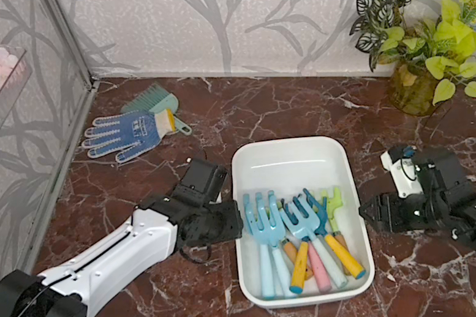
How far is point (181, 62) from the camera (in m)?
1.248
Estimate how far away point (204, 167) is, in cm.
69.8
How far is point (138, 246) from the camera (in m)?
0.546
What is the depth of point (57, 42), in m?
1.127
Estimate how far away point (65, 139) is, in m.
1.158
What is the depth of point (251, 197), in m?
0.945
